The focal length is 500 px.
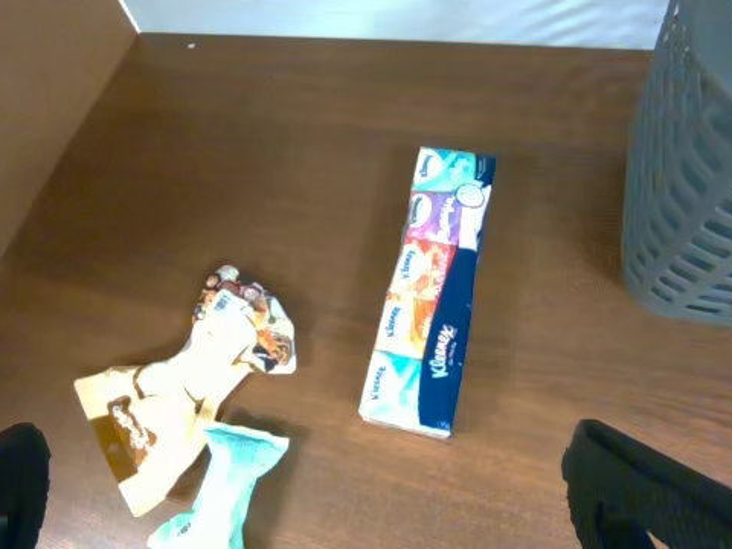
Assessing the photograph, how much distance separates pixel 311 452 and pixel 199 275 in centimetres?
23.1

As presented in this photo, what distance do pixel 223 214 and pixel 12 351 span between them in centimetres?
28.4

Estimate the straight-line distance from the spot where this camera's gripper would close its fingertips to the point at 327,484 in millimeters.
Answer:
363

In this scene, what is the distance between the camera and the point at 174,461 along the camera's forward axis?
0.43 m

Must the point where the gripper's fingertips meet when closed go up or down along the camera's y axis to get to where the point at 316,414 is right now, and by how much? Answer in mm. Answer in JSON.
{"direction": "down", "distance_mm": 94}

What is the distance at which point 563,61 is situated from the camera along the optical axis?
0.60 metres

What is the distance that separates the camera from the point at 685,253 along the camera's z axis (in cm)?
34.4

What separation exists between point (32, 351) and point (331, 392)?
13.65 inches

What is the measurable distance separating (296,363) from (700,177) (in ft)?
1.14

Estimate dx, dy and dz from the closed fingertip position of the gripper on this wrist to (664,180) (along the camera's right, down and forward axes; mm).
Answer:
(202, -95, 242)

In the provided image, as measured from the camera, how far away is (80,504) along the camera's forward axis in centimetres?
44.3

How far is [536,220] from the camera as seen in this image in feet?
1.68

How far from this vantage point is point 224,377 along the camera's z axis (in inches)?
18.44

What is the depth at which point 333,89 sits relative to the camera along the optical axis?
24.97 inches

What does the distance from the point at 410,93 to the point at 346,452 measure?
0.42 m

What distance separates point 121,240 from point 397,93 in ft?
1.25

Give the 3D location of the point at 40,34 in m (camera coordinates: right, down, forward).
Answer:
(-0.412, -0.304, 0.591)

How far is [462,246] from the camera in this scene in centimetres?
44.4

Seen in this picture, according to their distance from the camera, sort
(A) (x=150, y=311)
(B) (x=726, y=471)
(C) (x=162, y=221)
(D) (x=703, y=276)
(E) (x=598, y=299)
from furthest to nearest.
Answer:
1. (C) (x=162, y=221)
2. (A) (x=150, y=311)
3. (E) (x=598, y=299)
4. (B) (x=726, y=471)
5. (D) (x=703, y=276)

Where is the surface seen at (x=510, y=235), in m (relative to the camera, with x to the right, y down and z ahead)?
(0.143, -0.039, 0.508)

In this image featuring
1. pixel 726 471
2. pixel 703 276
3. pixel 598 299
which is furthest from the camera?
pixel 598 299

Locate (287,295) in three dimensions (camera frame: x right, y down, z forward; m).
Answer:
(-0.083, 0.021, 0.513)

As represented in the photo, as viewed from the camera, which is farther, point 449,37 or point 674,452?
point 449,37

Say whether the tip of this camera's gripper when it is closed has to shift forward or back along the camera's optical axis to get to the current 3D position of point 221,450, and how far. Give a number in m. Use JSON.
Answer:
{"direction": "forward", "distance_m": 0.327}

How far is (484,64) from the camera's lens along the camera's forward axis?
61.6cm

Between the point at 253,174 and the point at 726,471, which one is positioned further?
the point at 253,174

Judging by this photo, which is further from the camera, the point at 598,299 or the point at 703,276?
the point at 598,299
